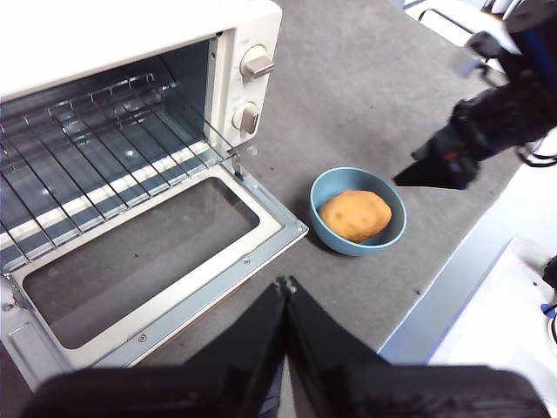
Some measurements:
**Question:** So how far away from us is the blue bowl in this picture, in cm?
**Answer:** 51.2 cm

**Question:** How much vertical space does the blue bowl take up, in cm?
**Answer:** 5.5 cm

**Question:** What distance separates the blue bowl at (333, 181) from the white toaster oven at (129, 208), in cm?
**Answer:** 24.9 cm

